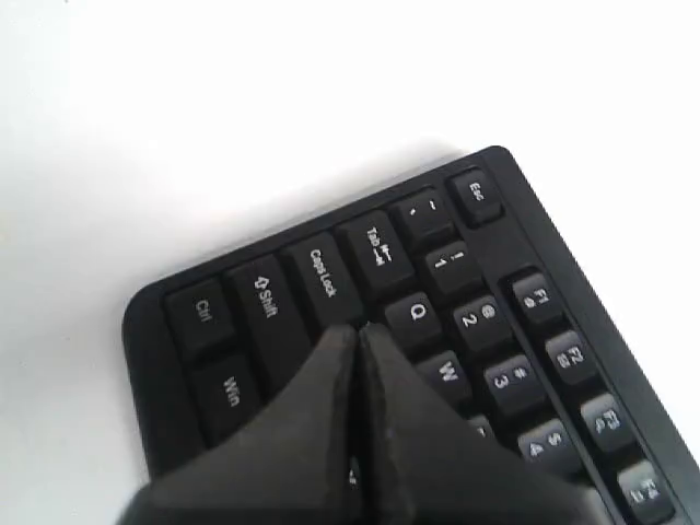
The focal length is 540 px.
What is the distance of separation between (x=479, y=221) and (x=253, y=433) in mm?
121

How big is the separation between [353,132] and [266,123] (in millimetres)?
33

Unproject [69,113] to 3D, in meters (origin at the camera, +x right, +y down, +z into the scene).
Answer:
(-0.102, -0.046, 0.199)

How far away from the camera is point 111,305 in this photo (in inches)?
6.95

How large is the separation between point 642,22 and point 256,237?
0.184 m

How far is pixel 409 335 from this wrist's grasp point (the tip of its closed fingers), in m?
0.043

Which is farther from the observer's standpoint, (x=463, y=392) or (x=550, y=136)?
(x=550, y=136)

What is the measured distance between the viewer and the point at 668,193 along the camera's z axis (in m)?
0.203

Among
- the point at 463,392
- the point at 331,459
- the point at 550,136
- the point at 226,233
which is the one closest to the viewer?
the point at 331,459

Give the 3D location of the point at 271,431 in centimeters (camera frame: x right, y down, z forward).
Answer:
(-1.0, 2.5, 7.2)

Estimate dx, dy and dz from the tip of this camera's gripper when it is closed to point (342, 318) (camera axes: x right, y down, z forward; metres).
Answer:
(-0.004, -0.010, 0.041)

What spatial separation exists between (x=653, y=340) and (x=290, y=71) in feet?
0.535

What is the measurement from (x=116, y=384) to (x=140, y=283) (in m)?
0.032

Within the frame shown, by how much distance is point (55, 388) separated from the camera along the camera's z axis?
6.56 inches

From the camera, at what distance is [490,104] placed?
0.211m

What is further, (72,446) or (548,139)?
(548,139)

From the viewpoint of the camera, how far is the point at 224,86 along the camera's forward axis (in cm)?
20.7

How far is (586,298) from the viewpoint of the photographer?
0.549 ft

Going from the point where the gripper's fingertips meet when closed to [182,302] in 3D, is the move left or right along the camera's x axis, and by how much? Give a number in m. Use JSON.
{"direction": "left", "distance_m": 0.052}

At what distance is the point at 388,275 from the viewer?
166 millimetres

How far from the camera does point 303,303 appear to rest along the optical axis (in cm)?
16.4

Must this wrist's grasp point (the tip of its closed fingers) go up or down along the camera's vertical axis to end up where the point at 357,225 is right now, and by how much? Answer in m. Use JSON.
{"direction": "up", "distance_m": 0.038}

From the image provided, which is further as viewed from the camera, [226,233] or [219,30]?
[219,30]

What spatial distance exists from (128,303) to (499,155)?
0.428 feet

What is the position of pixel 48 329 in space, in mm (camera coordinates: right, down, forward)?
(-95, 28, 172)

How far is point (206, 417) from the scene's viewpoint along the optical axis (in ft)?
0.499

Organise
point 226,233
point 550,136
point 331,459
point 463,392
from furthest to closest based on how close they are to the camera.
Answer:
point 550,136, point 226,233, point 463,392, point 331,459
